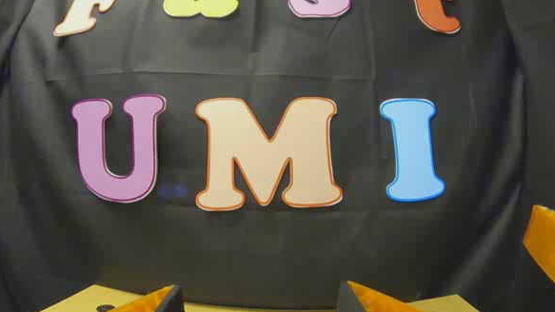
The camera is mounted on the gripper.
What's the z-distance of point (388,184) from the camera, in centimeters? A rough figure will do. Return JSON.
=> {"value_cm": 73}
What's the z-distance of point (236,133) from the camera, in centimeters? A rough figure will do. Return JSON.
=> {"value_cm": 73}
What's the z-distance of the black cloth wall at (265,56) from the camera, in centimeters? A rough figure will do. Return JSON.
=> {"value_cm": 77}
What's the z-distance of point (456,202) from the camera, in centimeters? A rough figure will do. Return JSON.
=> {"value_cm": 71}
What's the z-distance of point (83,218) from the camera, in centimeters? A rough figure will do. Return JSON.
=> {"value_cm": 72}
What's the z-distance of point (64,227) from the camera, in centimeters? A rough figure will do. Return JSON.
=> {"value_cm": 73}
